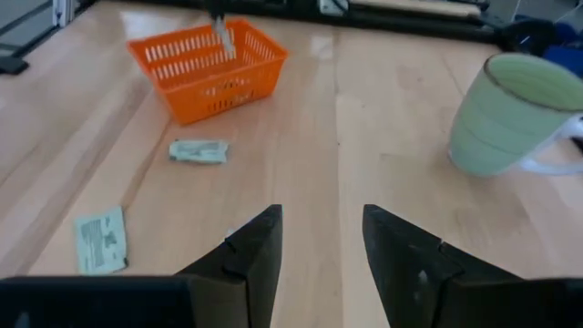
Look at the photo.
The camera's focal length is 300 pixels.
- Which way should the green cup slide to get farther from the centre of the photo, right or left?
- Right.
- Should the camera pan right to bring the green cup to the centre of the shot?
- Yes.
